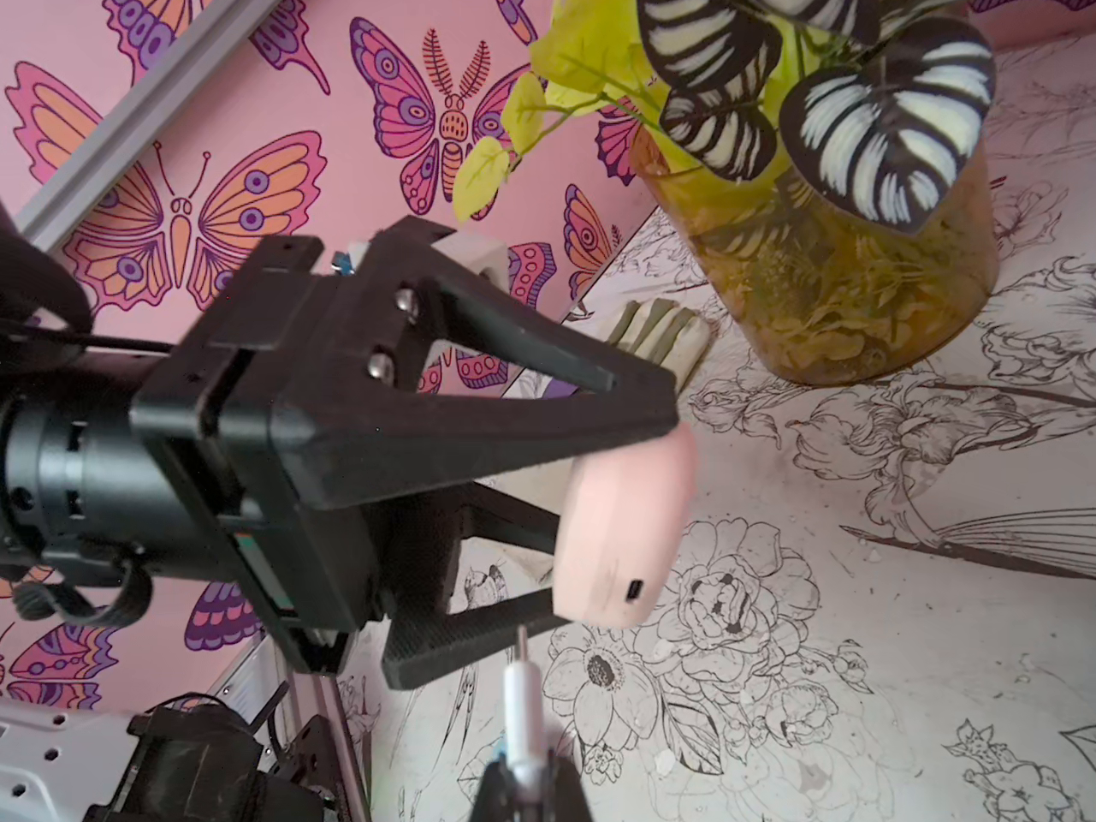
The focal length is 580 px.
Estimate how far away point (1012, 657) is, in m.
0.23
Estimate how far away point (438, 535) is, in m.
0.18
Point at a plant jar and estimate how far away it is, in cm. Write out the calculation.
Location: (845, 298)
Edges: (698, 260), (997, 270)
Span in the image = √((997 − 698)² + (270 − 260)²) = 299 px
True span ≈ 16.5 cm
Distance = focal length × true span ÷ span in the image = 580 × 16.5 ÷ 299 = 32.0 cm
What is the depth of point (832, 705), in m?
0.26
